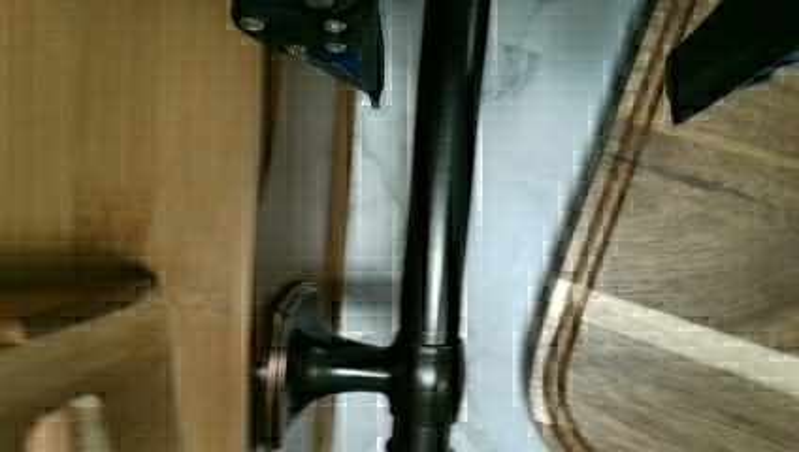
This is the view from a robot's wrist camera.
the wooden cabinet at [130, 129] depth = 148 mm
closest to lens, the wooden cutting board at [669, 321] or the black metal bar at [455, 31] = the black metal bar
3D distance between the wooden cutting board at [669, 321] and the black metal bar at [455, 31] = 157 mm
